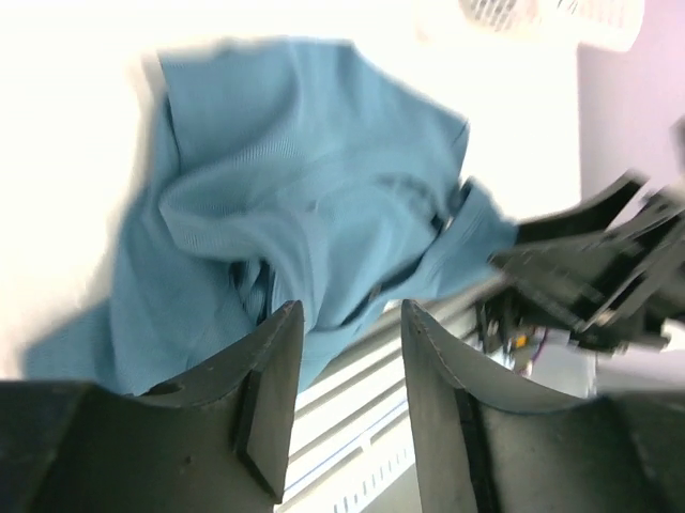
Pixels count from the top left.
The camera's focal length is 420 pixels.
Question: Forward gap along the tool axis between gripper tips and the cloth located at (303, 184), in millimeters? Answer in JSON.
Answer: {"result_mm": 110}

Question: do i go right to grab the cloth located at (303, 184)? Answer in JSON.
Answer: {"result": false}

